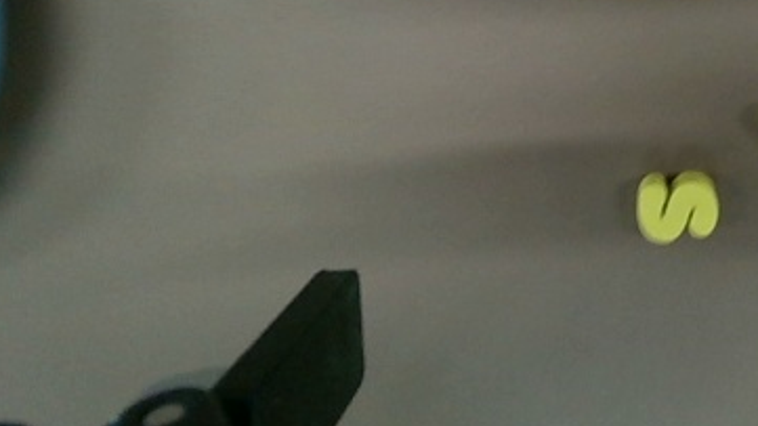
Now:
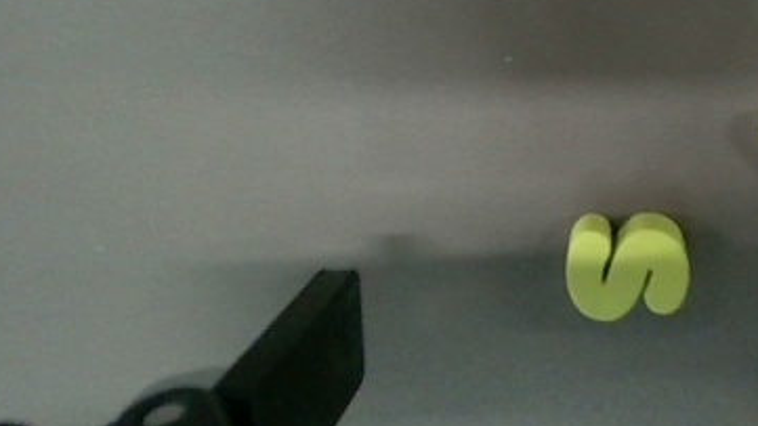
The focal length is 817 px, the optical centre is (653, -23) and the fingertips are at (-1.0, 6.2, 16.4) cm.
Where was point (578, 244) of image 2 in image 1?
[645, 193]
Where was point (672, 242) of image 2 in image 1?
[707, 190]
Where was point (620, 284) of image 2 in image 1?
[673, 217]
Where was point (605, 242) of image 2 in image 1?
[662, 191]
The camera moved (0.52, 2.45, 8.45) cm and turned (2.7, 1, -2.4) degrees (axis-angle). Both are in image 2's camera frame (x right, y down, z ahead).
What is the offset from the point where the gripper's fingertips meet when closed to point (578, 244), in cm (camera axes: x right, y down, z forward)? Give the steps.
Same point in image 1: (645, 193)
Lens distortion: small
With the camera's turn undone = (645, 193) rotated by (-2.7, -1, 2.4) degrees = (621, 234)
Shift in x = 621 - 578 = 43 px
Pixels from centre = 621 - 653 = -32 px
Depth = (focal length × move right - pixels from centre × move ahead) / shift = (817 × 0.52 - (-32) × 8.45) / 43 = (424.84 - (-270.4)) / 43 = 695.24 / 43 = 16.2 cm
Right of the camera = (x - centre x) × depth / focal length = (578 - 653) × 16.2 / 817 = -1.5 cm
Down from the camera = (y - centre y) × depth / focal length = (244 - (-23)) × 16.2 / 817 = 5.3 cm
Offset = (right, down, depth) - fingertips = (-1.5, 5.3, 16.2) - (-1.0, 6.2, 16.4) = (-0.5, -0.9, -0.2) cm
Would closing now pinch that exact spot? yes
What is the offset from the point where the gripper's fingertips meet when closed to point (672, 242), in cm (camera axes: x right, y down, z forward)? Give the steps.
Same point in image 1: (707, 190)
Lens distortion: small, but the parallax is too slight for a reliable depth
Depth ≈ 16.1 cm
Right of the camera = (x - centre x) × depth / focal length = (672 - 653) × 16.1 / 817 = 0.4 cm
Down from the camera = (y - centre y) × depth / focal length = (242 - (-23)) × 16.1 / 817 = 5.2 cm
Offset = (right, down, depth) - fingertips = (0.4, 5.2, 16.1) - (-1.0, 6.2, 16.4) = (1.4, -1.0, -0.3) cm
Would closing now pinch that exact spot? yes
